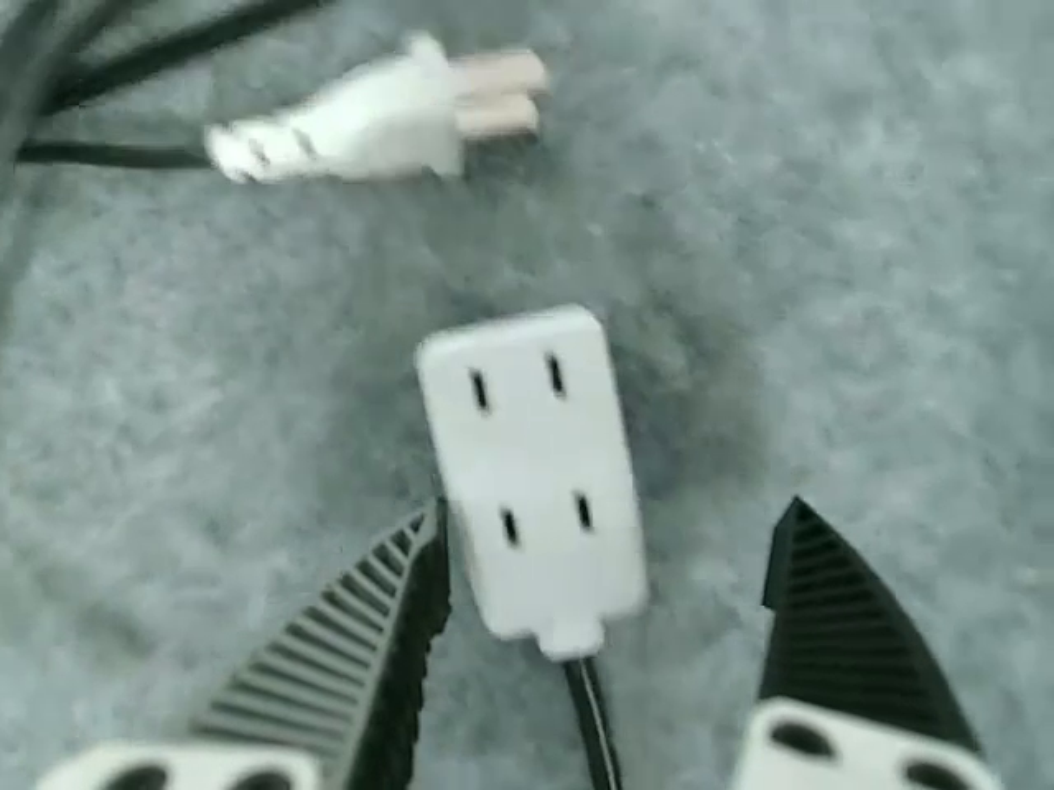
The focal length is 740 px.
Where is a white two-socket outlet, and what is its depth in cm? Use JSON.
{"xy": [521, 395], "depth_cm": 11.6}
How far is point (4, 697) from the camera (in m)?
0.14
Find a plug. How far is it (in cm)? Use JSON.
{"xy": [401, 116], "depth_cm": 11.6}
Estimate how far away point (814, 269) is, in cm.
13.6
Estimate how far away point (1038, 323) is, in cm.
13.7
